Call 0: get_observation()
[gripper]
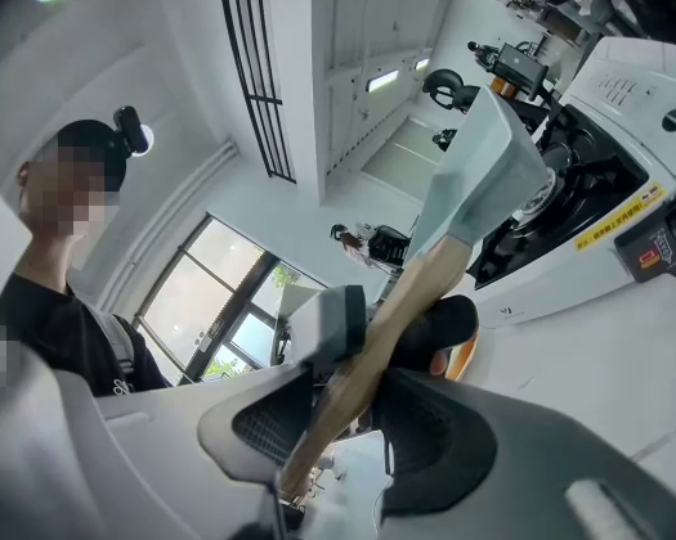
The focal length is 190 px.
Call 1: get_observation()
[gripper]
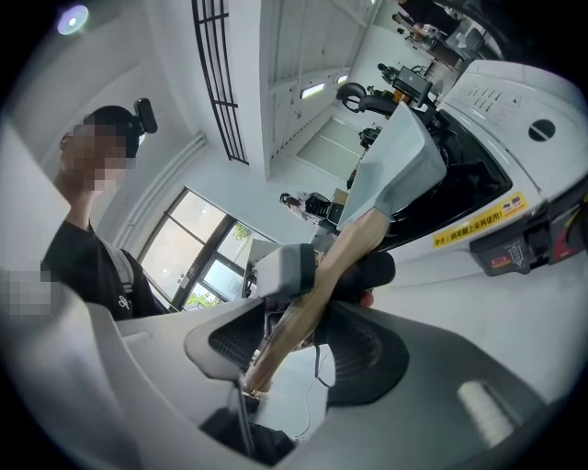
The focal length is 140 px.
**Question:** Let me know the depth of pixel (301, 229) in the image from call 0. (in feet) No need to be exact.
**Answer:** 11 ft

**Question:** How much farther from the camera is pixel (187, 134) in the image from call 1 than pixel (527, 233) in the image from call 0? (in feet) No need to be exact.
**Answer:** 8 ft

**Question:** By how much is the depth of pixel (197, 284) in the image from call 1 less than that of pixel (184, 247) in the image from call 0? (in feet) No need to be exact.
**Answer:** 2 ft

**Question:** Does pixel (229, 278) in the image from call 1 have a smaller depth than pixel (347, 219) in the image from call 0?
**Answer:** Yes

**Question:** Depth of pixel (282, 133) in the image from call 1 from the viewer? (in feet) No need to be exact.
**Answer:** 10 ft

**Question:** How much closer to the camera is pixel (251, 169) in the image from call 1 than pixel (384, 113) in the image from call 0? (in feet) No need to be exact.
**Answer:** 3 ft

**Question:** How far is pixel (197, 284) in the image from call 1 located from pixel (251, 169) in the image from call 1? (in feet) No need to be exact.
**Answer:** 10 ft

